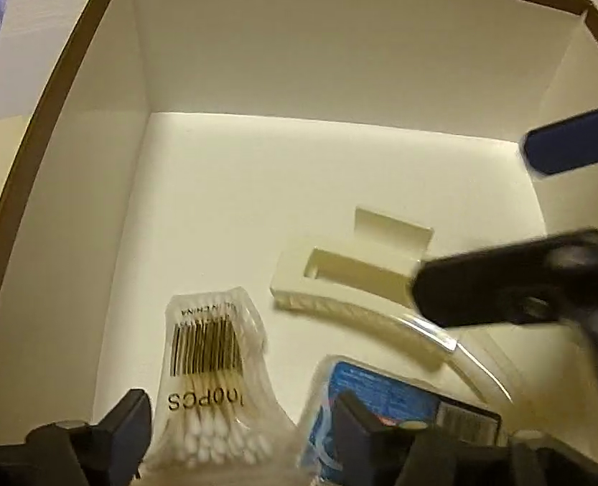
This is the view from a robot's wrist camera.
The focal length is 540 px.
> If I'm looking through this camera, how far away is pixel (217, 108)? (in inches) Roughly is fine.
12 inches
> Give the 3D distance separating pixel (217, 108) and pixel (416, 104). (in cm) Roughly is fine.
12 centimetres
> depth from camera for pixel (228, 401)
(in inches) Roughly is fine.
8 inches
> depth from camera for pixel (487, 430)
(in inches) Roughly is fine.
8 inches
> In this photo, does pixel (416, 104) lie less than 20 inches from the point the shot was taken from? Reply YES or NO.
YES
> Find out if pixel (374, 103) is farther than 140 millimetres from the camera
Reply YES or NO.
YES
